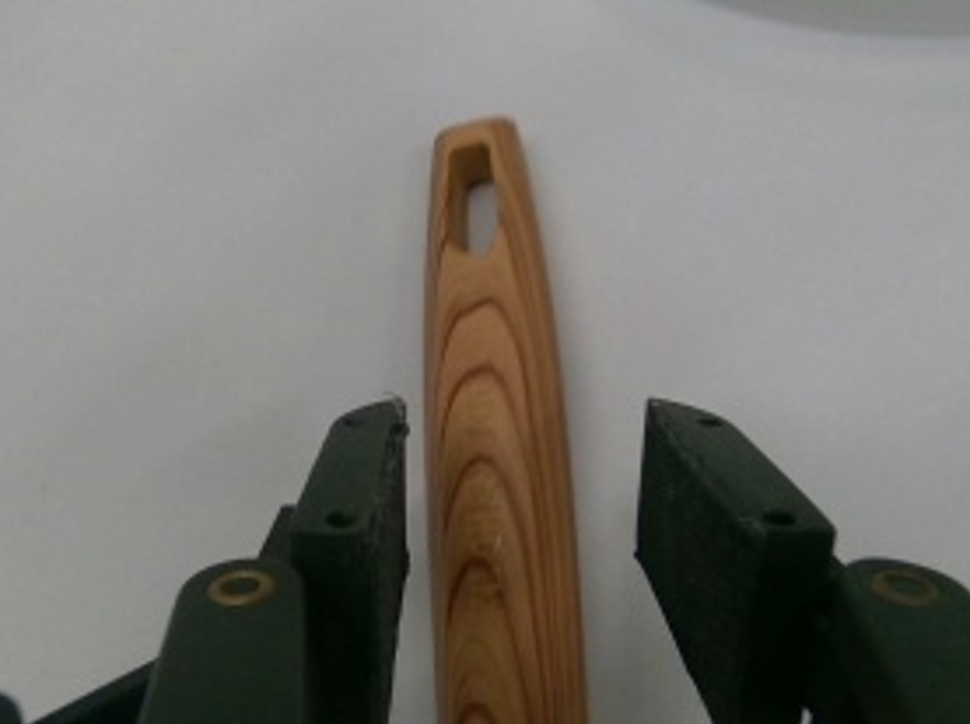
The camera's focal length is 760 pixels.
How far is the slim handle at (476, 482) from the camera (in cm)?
9.8
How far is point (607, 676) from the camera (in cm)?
12.1
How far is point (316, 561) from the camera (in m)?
0.072
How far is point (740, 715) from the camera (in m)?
0.075
